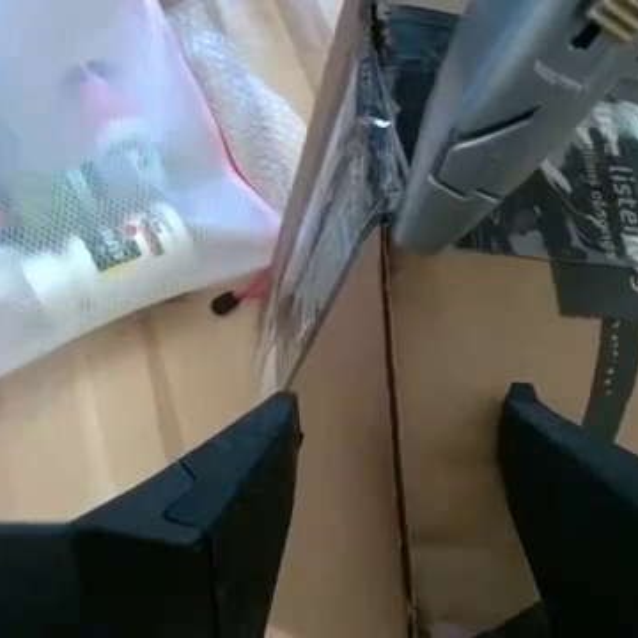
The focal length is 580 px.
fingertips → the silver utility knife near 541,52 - 7 cm
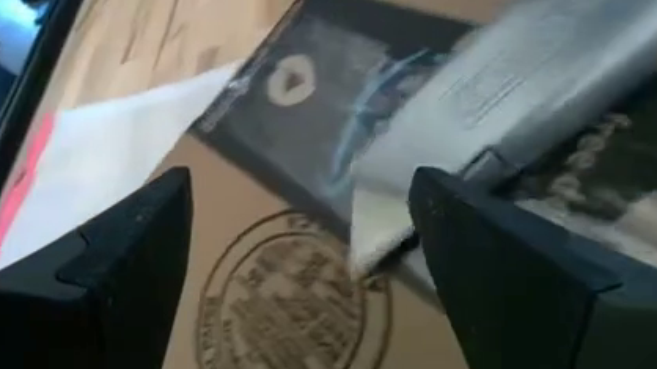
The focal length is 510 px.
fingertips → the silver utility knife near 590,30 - 8 cm
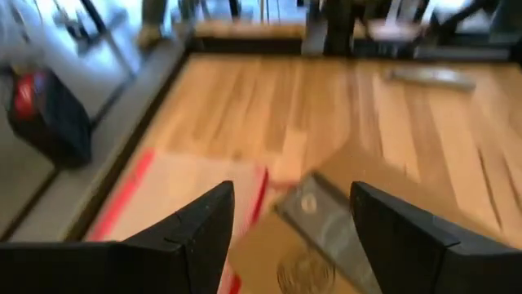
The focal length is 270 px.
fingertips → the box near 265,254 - 18 cm
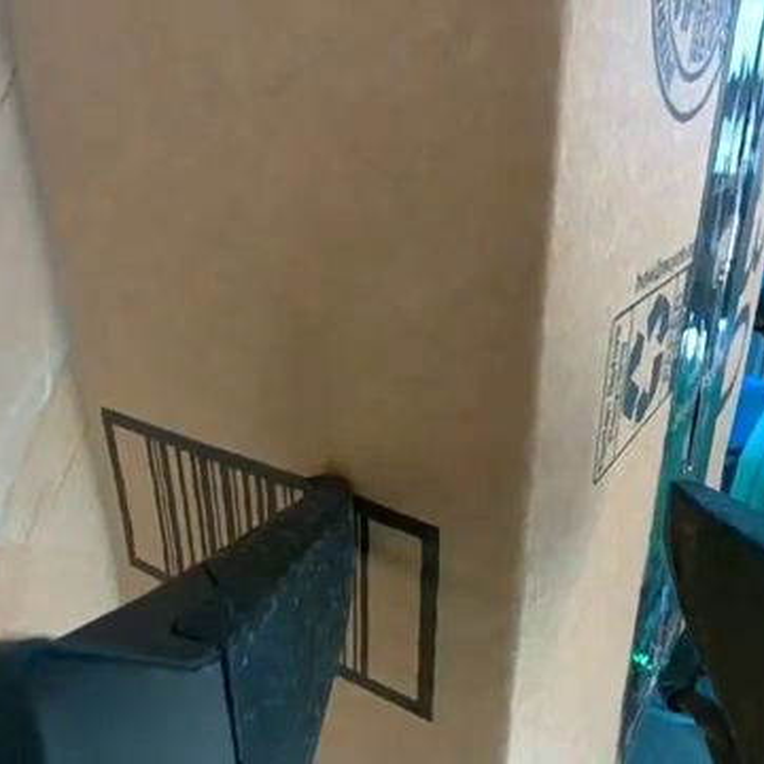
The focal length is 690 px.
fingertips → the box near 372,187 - 5 cm
